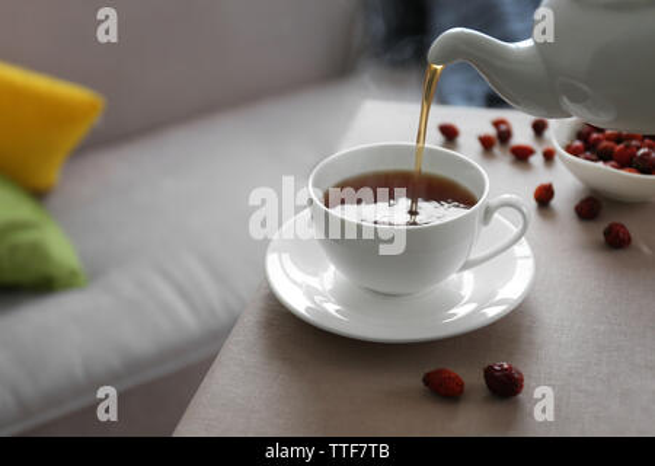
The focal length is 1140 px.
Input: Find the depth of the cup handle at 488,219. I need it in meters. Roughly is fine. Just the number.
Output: 0.64
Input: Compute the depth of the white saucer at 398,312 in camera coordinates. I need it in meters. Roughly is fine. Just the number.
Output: 0.63
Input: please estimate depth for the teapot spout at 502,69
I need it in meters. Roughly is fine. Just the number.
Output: 0.61
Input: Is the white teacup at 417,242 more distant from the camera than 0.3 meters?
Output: Yes
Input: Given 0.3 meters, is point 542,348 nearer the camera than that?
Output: No
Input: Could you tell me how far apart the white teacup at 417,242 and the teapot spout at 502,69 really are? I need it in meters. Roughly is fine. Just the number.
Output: 0.10
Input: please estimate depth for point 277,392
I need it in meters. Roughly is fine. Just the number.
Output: 0.59
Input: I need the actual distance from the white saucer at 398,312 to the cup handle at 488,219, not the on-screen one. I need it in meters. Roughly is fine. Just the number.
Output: 0.08
